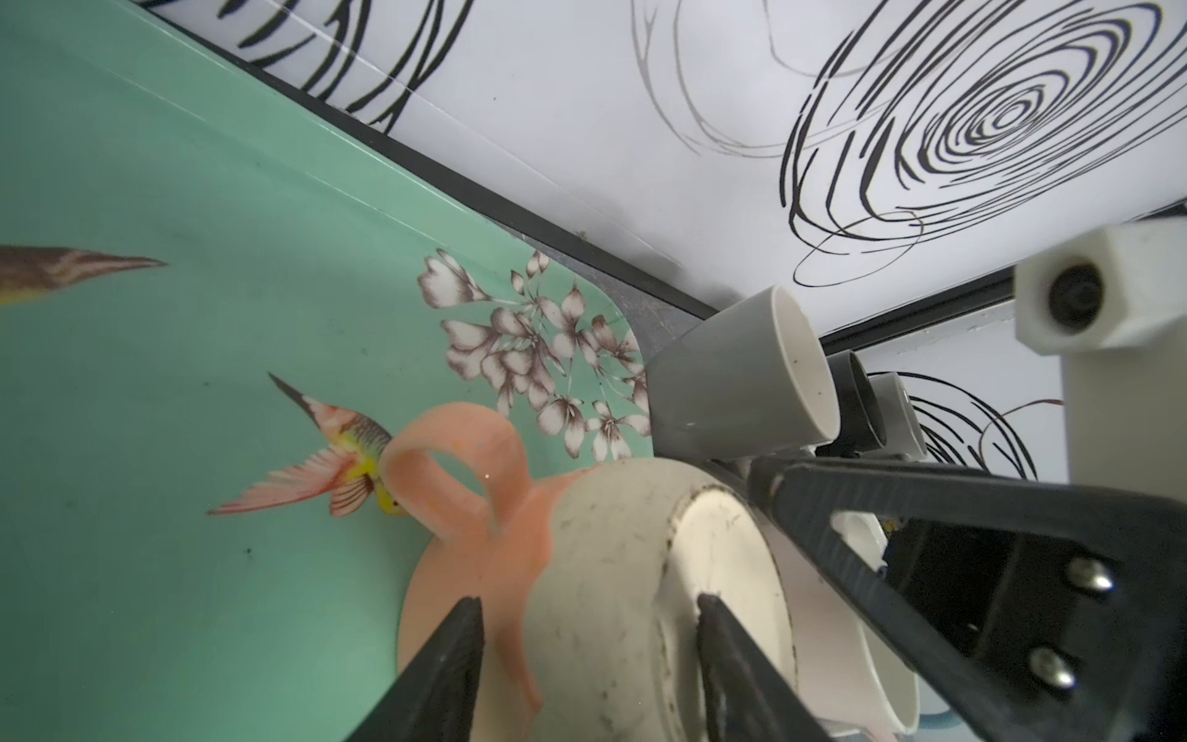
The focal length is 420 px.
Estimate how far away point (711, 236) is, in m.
0.356
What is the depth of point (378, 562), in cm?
13.3
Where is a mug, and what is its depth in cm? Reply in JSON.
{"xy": [739, 384], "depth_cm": 20.5}
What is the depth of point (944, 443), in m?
0.537
